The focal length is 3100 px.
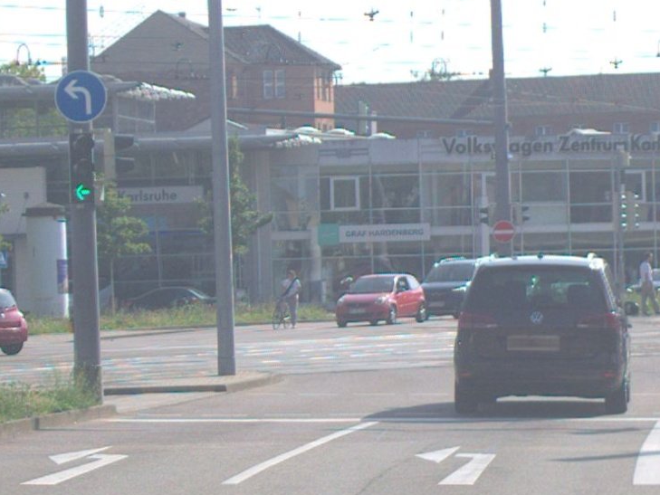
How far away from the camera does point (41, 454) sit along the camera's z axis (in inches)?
1007

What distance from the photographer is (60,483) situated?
22.3 m

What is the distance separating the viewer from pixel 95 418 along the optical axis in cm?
3151

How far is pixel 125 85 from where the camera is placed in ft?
117

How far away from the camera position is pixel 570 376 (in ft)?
106
